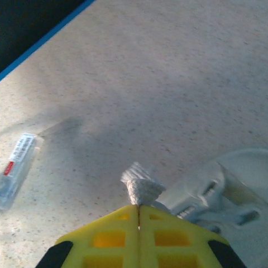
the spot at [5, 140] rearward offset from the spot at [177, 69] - 3.8 inches
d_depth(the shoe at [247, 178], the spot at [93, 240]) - 4.2 inches
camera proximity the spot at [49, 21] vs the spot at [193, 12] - the spot at [193, 12]
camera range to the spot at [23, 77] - 20.2 inches
